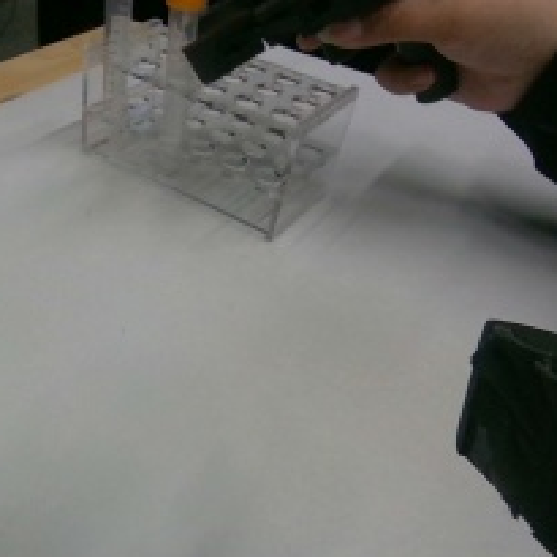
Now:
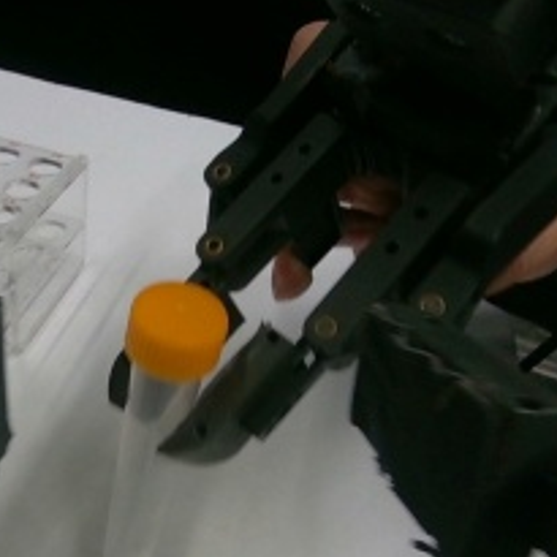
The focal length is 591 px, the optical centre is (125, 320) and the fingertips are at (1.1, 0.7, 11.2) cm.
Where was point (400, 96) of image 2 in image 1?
out of view
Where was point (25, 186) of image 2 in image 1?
[305, 103]
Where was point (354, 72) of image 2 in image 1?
out of view
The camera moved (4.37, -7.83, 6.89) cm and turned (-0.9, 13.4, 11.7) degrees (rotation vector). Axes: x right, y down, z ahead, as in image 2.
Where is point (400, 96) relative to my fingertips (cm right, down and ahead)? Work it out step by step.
Same point in image 1: out of view, so can't triangulate
Depth ~ 14.7 cm
Right of the camera = (x - centre x) * depth / focal length = (400 - 125) * 14.7 / 591 = 6.8 cm
Down from the camera = (y - centre y) * depth / focal length = (96 - 320) * 14.7 / 591 = -5.6 cm
From the fingertips = (right, down, depth) - fingertips = (6.8, -5.6, 14.7) - (1.1, 0.7, 11.2) = (5.7, -6.3, 3.5) cm
Between the fingers? no
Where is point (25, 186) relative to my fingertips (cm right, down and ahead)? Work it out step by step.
Same point in image 1: (305, 103)
Lens distortion: small
Corrected for the turn = (305, 103) rotated by (0.9, -13.4, -11.7) degrees = (116, 83)
Disparity in y = 83 - 186 = -103 px
Pixels from centre = 83 - 320 = -237 px
Depth = (focal length * move down - pixels from centre * move ahead) / disparity = (591 * (-7.83) - (-237) * 6.89) / (-103) = (-4627.53 - (-1632.93)) / (-103) = -2994.6 / (-103) = 29.1 cm
Right of the camera = (x - centre x) * depth / focal length = (25 - 125) * 29.1 / 591 = -4.9 cm
Down from the camera = (y - centre y) * depth / focal length = (186 - 320) * 29.1 / 591 = -6.6 cm
From the fingertips = (right, down, depth) - fingertips = (-4.9, -6.6, 29.1) - (1.1, 0.7, 11.2) = (-6.0, -7.3, 17.9) cm
Between the fingers? no
